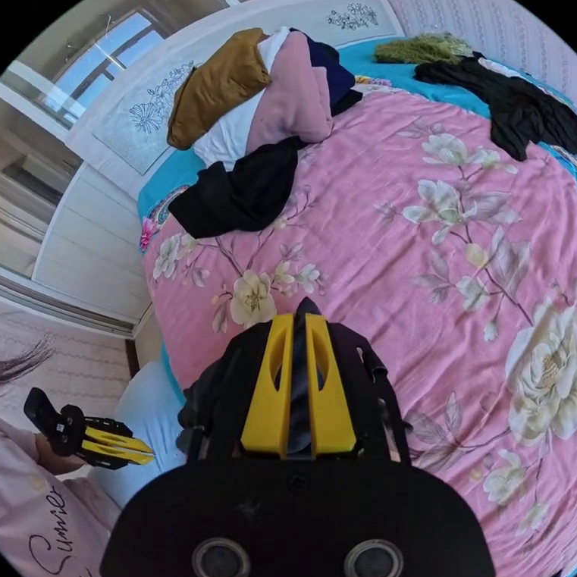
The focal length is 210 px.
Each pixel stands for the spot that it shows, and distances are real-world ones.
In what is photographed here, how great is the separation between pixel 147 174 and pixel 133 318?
109.0 centimetres

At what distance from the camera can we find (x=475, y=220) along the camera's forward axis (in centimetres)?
20.3

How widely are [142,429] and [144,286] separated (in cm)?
124.7

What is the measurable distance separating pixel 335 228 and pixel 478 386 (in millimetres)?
257

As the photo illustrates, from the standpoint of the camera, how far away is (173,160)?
2.342 feet

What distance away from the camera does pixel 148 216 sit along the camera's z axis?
0.593m

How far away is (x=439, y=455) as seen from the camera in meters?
0.132

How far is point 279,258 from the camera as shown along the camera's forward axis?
293mm

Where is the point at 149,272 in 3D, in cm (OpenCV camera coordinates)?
(-35.1, -4.9, 47.5)

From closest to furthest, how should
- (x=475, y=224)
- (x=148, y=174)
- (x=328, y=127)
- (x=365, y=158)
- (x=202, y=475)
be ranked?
(x=202, y=475)
(x=475, y=224)
(x=365, y=158)
(x=328, y=127)
(x=148, y=174)

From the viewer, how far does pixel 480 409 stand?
13.2 centimetres

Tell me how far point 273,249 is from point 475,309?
10.61 inches

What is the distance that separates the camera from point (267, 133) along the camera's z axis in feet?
1.184

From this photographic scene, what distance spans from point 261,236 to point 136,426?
0.436 m

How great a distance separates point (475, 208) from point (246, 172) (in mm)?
349

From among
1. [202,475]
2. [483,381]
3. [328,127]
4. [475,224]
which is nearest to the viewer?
[202,475]

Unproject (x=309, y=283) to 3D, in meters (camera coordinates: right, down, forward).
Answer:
(0.026, -0.007, 0.263)

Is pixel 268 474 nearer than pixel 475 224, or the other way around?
pixel 268 474

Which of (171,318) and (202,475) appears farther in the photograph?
(171,318)

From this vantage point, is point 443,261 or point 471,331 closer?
point 471,331

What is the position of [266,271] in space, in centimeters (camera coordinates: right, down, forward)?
(-3.1, -2.3, 29.4)

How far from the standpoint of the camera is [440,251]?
0.214m

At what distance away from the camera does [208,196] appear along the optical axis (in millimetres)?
356
